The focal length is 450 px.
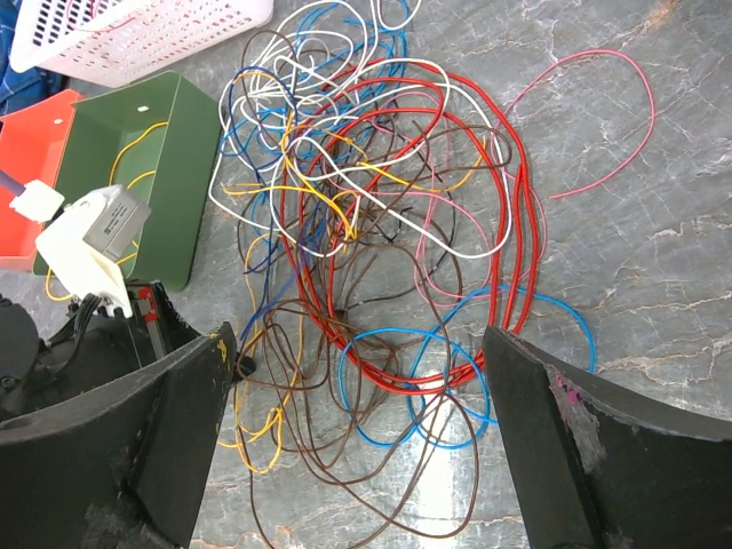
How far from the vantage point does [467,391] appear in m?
0.277

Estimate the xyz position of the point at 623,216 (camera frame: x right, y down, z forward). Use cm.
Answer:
(15.0, -3.4, 25.6)

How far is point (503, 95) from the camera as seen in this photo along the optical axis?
31.1 cm

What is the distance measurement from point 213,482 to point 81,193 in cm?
36.1

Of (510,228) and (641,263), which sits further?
(510,228)

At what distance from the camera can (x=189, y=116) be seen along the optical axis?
1.368ft

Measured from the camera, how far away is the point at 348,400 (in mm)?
316

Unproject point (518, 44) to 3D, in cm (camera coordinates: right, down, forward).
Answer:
(11.0, -16.4, 31.4)

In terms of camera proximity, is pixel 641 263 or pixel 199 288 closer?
pixel 641 263

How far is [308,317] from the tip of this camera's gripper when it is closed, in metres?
0.205

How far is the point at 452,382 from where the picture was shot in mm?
279

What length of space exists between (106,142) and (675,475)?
61.5 centimetres

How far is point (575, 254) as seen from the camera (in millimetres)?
265

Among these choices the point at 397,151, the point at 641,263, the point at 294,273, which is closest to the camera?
the point at 641,263

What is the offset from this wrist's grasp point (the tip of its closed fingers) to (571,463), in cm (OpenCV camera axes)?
(4.3, 1.7, -6.0)

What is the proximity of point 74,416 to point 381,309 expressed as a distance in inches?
9.83

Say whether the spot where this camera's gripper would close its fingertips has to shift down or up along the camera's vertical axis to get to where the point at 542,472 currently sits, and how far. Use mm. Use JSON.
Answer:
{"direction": "down", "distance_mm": 25}

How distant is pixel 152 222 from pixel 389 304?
225 mm

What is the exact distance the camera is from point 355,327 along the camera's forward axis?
0.321 metres

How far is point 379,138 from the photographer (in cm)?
35.1

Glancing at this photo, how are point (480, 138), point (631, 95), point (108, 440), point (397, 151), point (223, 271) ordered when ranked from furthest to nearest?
point (223, 271) → point (397, 151) → point (480, 138) → point (631, 95) → point (108, 440)

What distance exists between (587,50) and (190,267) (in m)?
0.368

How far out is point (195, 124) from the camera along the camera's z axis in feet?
1.386

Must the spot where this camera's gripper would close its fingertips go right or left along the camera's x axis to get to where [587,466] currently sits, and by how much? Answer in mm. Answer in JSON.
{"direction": "right", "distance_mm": 44}

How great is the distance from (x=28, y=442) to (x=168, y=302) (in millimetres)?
237

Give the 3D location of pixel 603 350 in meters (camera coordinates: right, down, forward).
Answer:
(0.133, 0.042, 0.246)

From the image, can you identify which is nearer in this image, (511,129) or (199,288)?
(511,129)
